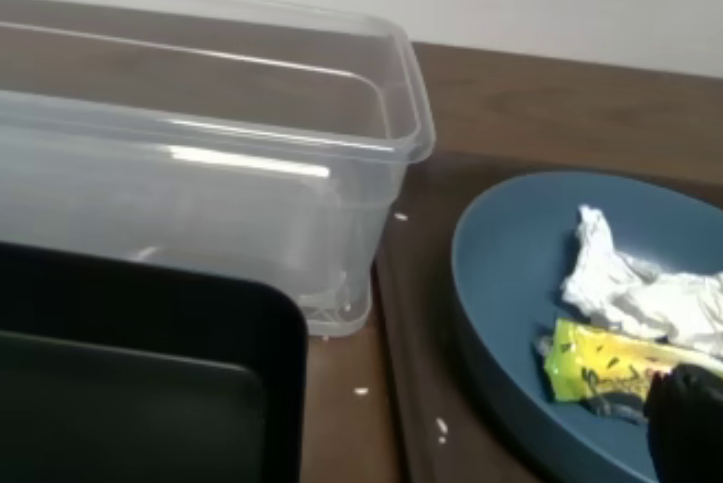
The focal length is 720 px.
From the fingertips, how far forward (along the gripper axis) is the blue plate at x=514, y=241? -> 9.4 in.
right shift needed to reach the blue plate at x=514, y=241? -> Yes.
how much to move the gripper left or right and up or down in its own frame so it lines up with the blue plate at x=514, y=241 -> 3.9 in to the right / 5.1 in down.
